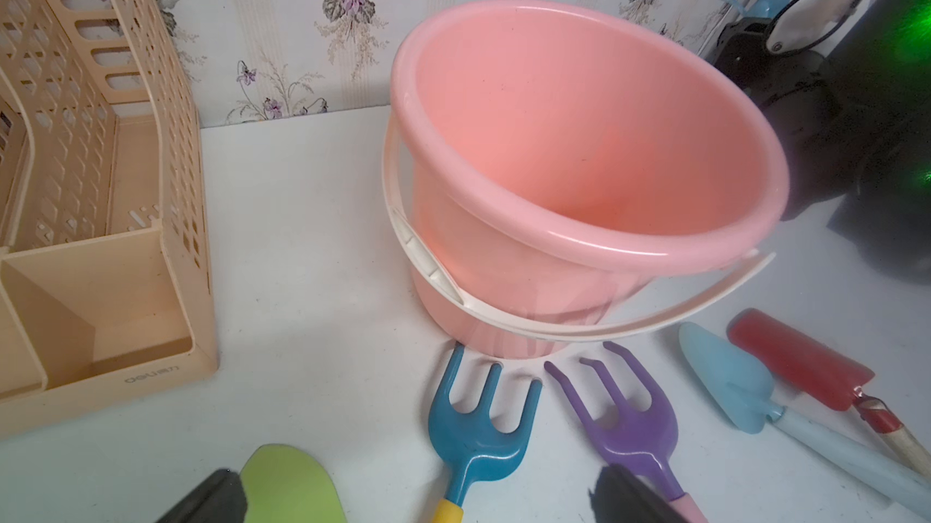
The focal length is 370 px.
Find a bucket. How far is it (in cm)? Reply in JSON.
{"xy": [600, 171], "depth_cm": 30.9}
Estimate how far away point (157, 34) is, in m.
0.335
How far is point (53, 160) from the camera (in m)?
0.277
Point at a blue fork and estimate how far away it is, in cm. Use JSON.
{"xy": [480, 453], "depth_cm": 25.0}
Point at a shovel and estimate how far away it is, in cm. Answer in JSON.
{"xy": [735, 376], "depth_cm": 31.8}
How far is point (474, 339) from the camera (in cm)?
28.9
